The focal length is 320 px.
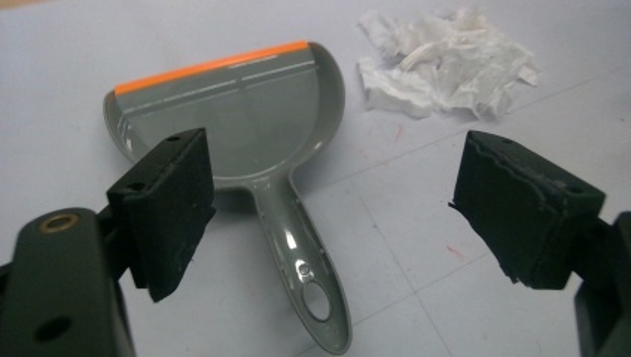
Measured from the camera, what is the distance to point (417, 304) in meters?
0.201

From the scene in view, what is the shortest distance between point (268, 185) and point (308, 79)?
0.330 ft

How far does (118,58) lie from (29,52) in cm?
7.5

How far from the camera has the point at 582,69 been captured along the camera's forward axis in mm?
314

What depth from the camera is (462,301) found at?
204 mm

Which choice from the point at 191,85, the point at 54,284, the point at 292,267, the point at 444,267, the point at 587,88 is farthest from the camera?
the point at 587,88

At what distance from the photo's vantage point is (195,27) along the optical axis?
1.006ft

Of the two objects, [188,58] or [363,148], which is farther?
[188,58]

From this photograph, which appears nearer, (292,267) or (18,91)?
(292,267)

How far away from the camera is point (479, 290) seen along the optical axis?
207mm

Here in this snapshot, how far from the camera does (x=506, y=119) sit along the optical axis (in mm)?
277

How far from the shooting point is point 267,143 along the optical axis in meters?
0.248

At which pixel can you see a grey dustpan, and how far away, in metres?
(238, 112), 0.255 metres

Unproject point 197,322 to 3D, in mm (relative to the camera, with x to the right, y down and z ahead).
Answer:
(-70, 84, 189)

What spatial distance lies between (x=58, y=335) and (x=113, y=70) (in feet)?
0.947

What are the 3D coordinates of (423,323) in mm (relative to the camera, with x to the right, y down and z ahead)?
(66, 88, 196)

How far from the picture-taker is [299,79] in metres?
0.265
